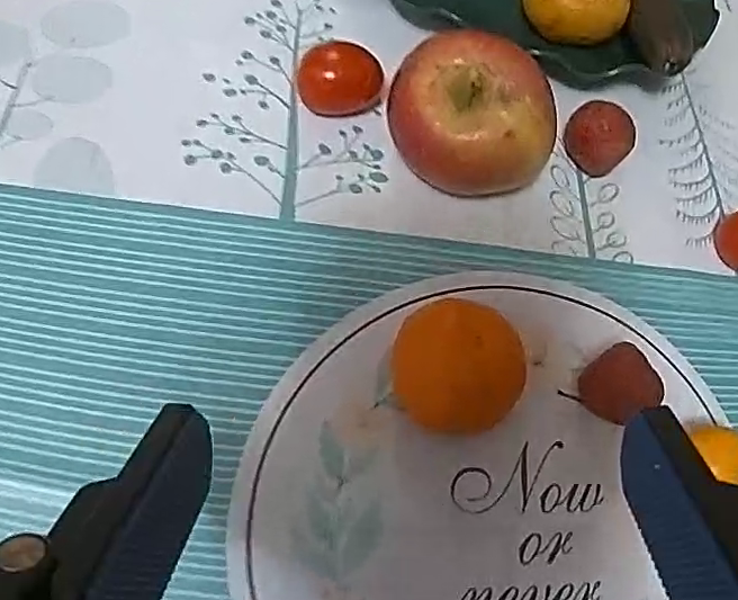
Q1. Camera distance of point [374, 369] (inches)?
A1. 9.8 inches

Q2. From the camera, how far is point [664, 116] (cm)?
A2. 33.2 centimetres

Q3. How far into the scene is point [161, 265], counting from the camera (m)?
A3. 0.250 metres

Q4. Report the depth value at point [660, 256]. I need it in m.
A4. 0.294 metres

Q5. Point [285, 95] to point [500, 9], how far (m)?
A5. 0.129 metres

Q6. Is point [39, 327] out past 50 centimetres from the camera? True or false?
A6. false

